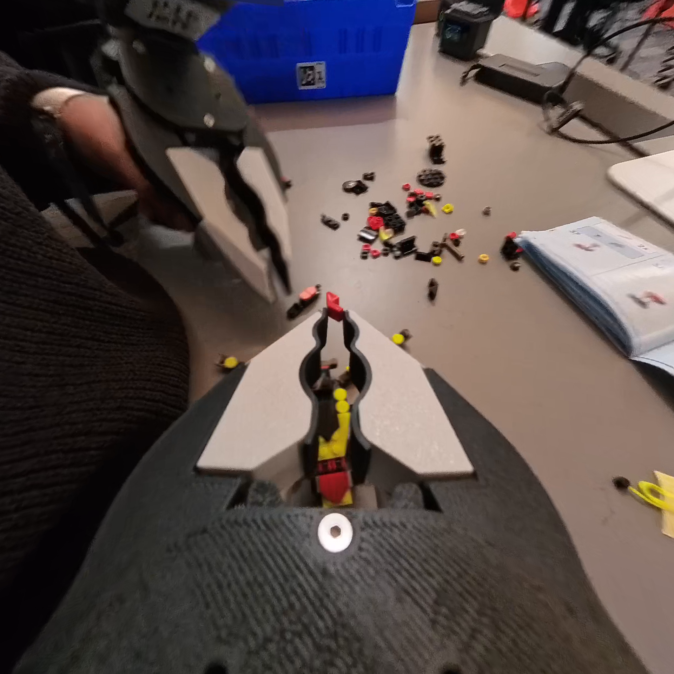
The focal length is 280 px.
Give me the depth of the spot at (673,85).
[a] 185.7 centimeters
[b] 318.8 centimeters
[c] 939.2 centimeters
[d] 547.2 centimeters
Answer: [a] 185.7 centimeters
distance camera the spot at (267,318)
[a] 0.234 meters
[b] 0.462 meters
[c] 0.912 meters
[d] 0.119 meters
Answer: [a] 0.234 meters
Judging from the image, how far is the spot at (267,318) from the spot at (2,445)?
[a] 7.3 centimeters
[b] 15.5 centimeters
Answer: [b] 15.5 centimeters
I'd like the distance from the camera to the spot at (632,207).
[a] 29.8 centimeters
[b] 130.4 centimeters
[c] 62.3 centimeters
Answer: [a] 29.8 centimeters
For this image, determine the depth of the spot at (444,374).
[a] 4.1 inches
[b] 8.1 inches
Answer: [b] 8.1 inches
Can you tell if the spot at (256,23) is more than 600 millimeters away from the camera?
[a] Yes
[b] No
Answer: [b] No
